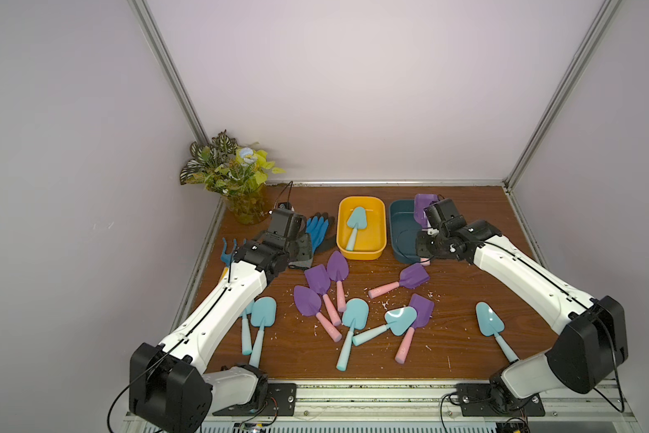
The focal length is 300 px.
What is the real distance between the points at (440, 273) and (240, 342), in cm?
63.2
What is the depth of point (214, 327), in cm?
44.9
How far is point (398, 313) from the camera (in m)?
0.883
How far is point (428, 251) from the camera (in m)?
0.754
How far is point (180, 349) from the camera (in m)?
0.418
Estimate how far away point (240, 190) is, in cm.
105.8
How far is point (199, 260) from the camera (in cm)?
107.0
